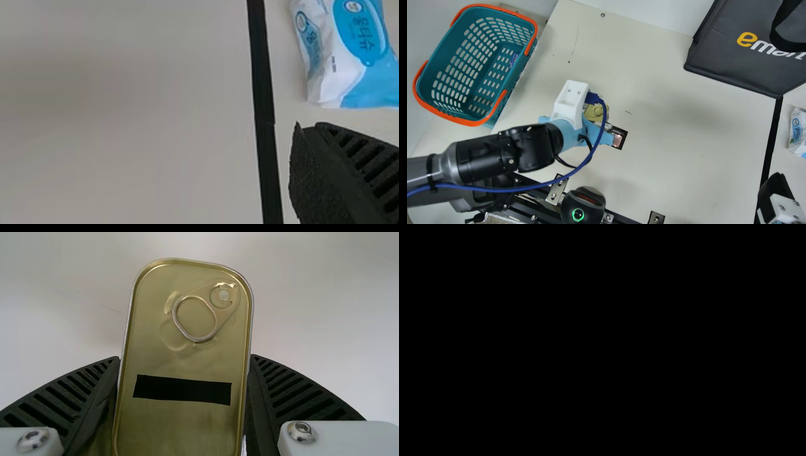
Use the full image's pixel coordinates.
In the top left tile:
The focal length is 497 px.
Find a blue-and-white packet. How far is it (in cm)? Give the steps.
Position in the image: (351, 50)
Endpoints: (301, 57), (389, 39)
Apparent size = √((389 − 301)² + (57 − 39)²) = 90 px
Real size ≈ 8.3 cm
Distance = focal length × real size ÷ apparent size = 497 × 8.3 ÷ 90 = 45.8 cm
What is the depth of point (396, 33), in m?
0.518
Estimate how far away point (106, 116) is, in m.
0.473
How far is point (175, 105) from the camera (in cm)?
47.9
